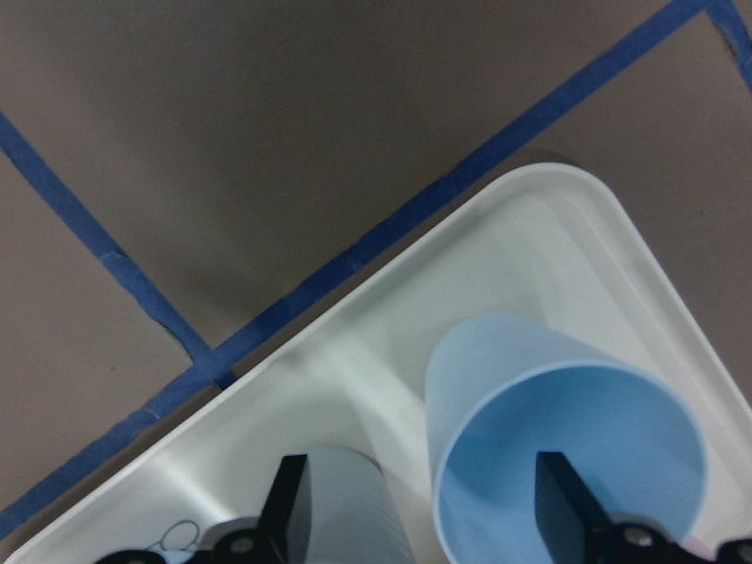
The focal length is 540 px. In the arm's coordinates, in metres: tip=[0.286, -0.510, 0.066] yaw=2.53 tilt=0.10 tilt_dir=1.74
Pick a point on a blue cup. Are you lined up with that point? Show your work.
Blue cup: pixel (591, 414)
Going straight down, the gripper lands at: (421, 479)
Error right in the image: about 0.066 m
Error up in the image: about 0.002 m
Image right, in the arm's axes = (cos(yaw), sin(yaw)) = (cos(2.53), sin(2.53)) = (-0.819, 0.574)
Image up, in the arm's axes = (-sin(yaw), cos(yaw)) = (-0.574, -0.819)
Move = error right * image right + error up * image up = 0.066 * (-0.819, 0.574) + 0.002 * (-0.574, -0.819) = (-0.055, 0.036) m
Goal = tip + move = (0.286, -0.510) + (-0.055, 0.036) = (0.231, -0.474) m
Length of the move = sqrt((-0.055)^2 + 0.036^2) = 0.066 m
Lined up (within 0.02 m)? 0.066 >= 0.02, so no
